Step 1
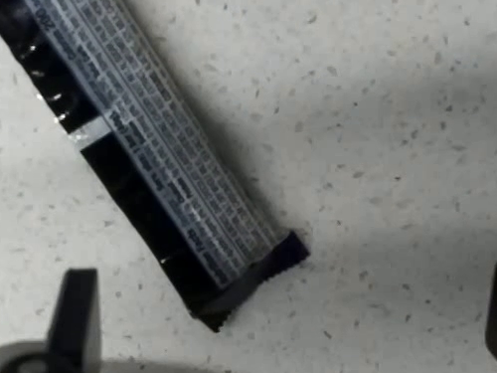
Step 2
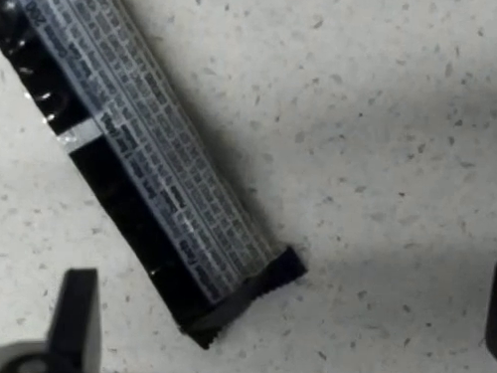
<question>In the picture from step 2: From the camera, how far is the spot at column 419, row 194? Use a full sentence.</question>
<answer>The spot at column 419, row 194 has a depth from the camera of 9.5 inches.</answer>
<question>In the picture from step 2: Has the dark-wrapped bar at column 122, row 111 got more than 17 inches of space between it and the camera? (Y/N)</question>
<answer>N</answer>
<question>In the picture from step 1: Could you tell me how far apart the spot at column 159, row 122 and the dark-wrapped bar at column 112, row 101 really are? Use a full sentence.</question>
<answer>distance from the spot at column 159, row 122 to the dark-wrapped bar at column 112, row 101 is roughly 0.6 inches</answer>
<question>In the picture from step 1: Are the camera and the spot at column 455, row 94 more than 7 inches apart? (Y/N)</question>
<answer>Y</answer>
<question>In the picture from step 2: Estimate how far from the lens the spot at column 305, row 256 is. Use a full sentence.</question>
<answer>The z-distance from the camera to the spot at column 305, row 256 is 9.6 inches.</answer>
